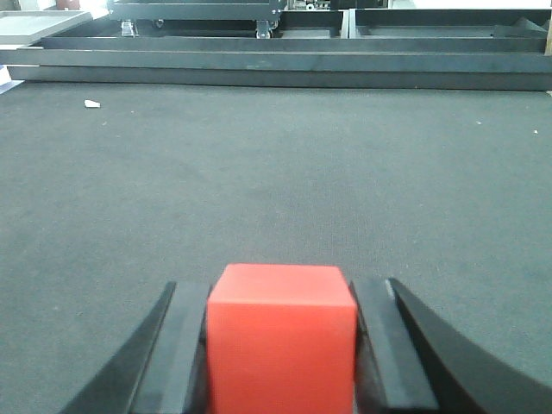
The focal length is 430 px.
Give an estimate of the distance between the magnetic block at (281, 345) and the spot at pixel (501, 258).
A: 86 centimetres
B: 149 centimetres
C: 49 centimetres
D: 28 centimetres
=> C
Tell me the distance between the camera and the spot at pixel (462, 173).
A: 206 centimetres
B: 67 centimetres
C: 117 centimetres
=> B
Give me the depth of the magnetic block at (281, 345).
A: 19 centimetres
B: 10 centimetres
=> B
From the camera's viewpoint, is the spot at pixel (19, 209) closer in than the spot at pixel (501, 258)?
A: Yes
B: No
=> B
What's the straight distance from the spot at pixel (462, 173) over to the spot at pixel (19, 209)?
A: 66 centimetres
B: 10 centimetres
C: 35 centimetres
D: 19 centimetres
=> A
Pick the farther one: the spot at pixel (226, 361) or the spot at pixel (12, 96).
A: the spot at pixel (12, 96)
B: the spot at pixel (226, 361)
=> A
